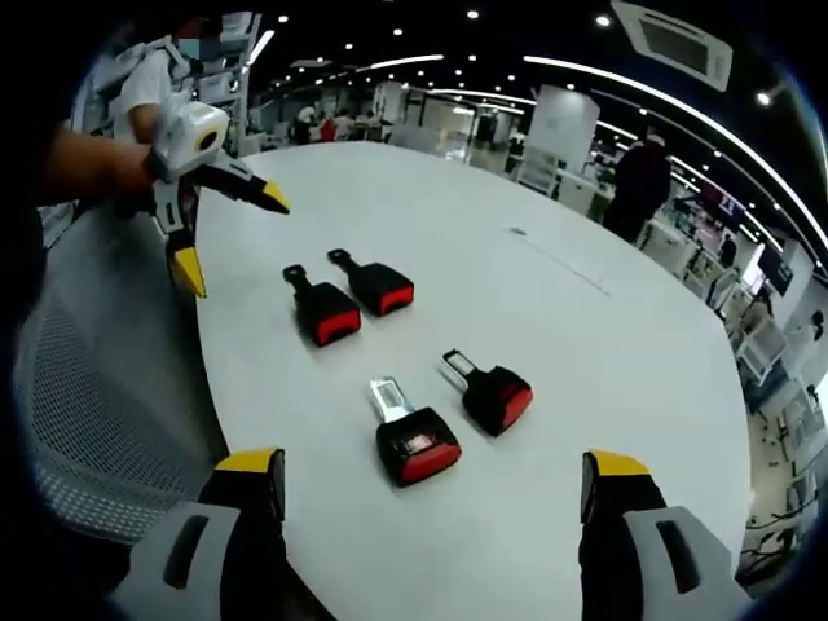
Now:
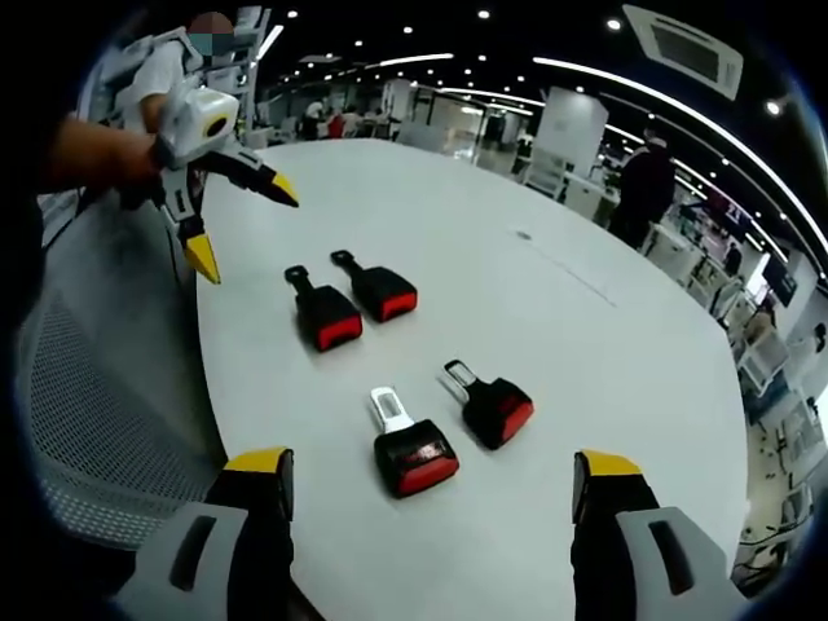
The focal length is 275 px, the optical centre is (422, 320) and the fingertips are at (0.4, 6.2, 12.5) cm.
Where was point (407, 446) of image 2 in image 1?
[408, 434]
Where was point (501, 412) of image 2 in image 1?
[500, 399]
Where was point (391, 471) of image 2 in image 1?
[393, 459]
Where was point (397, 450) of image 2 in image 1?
[399, 439]
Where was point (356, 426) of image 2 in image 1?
[357, 416]
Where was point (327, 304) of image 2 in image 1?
[326, 300]
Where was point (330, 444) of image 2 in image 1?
[331, 435]
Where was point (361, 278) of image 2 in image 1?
[358, 275]
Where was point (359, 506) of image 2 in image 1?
[360, 496]
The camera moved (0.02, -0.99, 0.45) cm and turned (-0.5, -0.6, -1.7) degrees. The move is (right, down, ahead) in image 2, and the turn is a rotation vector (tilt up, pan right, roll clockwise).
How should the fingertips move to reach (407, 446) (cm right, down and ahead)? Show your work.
Match in image 1: (408, 434)
Lens distortion: too large to triangulate
Depth ≈ 17.7 cm
Right of the camera ≈ -1.0 cm
Down from the camera ≈ 8.8 cm
From the fingertips = (right, down, depth) - fingertips = (-1.0, 8.8, 17.7) - (0.4, 6.2, 12.5) = (-1.4, 2.6, 5.2) cm
Between the fingers? no
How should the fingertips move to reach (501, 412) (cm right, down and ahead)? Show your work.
Match in image 1: (500, 399)
Lens distortion: too large to triangulate
Depth ≈ 20.3 cm
Right of the camera ≈ 6.3 cm
Down from the camera ≈ 7.2 cm
From the fingertips = (right, down, depth) - fingertips = (6.3, 7.2, 20.3) - (0.4, 6.2, 12.5) = (5.9, 1.0, 7.8) cm
Between the fingers? no
